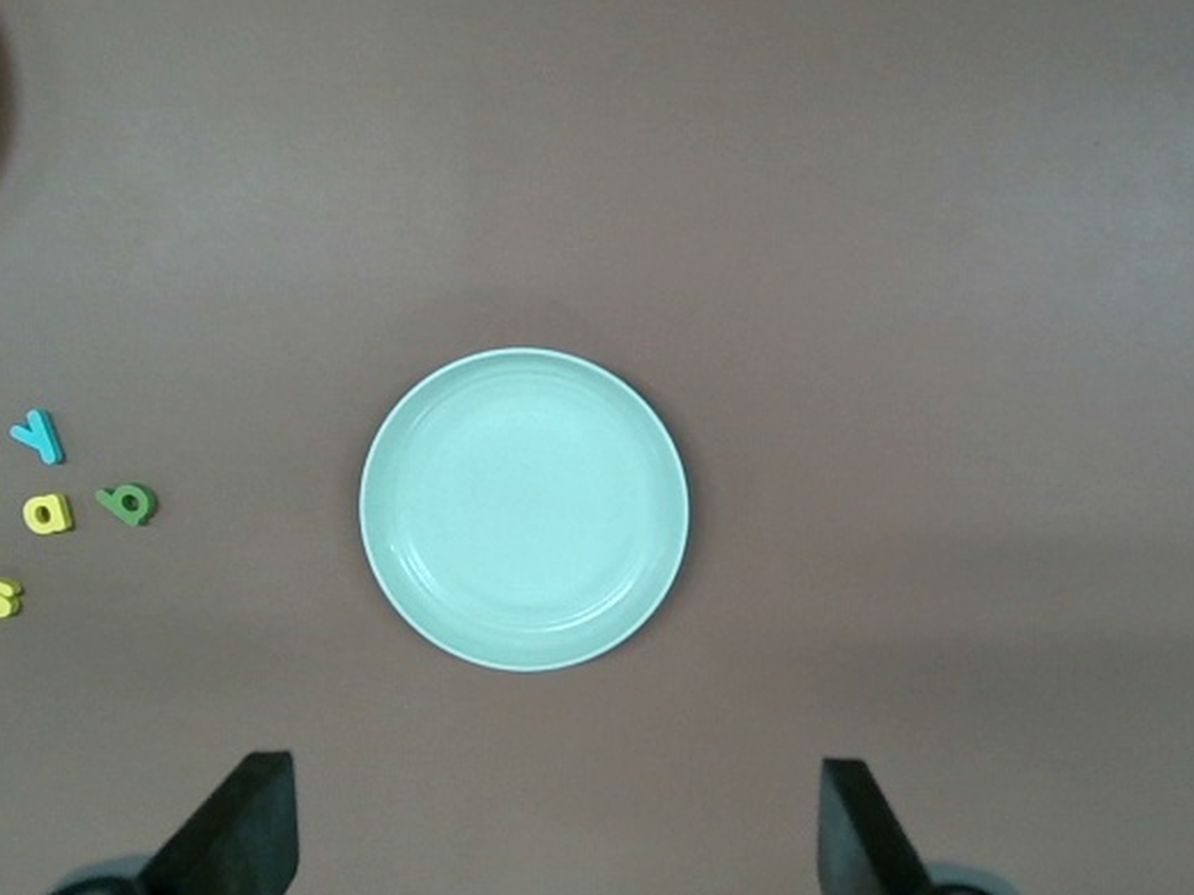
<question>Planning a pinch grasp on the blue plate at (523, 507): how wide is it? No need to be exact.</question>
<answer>20 cm</answer>
